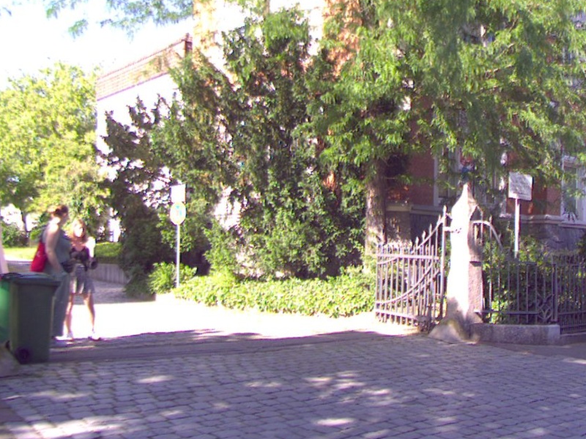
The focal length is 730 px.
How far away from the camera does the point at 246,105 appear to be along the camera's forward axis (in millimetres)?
16592

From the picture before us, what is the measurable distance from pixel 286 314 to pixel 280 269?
8.32ft

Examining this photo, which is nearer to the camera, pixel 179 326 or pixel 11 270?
pixel 11 270

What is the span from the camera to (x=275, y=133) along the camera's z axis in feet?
50.5

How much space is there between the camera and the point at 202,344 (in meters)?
9.23

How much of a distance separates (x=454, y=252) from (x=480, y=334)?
1341 mm

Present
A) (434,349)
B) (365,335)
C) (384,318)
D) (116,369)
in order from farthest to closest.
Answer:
(384,318) → (365,335) → (434,349) → (116,369)

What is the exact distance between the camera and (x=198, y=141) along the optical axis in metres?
16.0

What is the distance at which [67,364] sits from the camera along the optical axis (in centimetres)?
769

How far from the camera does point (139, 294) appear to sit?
20.8m

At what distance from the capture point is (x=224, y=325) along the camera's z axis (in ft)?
36.9

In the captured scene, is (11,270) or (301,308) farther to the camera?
(301,308)

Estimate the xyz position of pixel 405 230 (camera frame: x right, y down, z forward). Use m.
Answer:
(2.60, 0.25, 16.65)

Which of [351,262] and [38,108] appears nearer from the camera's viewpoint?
[351,262]

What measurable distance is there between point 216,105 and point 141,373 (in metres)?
9.77

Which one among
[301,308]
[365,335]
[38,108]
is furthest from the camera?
[38,108]

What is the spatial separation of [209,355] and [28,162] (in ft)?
149

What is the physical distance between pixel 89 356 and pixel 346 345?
3.27 metres

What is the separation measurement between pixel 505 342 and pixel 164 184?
15121mm

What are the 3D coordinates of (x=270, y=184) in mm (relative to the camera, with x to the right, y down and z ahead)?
(-450, -696, 15353)

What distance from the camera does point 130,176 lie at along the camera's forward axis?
2116 centimetres

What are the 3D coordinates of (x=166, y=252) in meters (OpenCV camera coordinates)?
(-3.71, 0.97, 21.67)

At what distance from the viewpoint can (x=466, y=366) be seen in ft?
27.9
